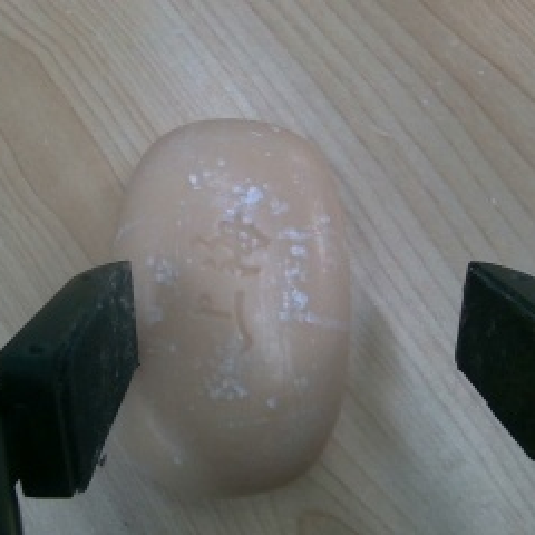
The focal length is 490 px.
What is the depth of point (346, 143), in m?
0.144
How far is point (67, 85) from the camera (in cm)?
14.7
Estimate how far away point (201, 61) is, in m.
0.149
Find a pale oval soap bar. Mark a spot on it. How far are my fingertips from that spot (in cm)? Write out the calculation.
Where the fingertips would meet: pixel (298, 295), depth ≈ 11.2 cm
Pale oval soap bar: pixel (230, 239), depth ≈ 11.0 cm
Ahead = object depth - fingertip depth = 11.0 - 11.2 = -0.2 cm
Right of the fingertips ≈ -1.5 cm
Down from the fingertips ≈ -1.3 cm
Distance = sqrt(ahead^2 + right^2 + down^2) = sqrt((-0.2)^2 + (-1.5)^2 + (-1.3)^2) = 2.0 cm
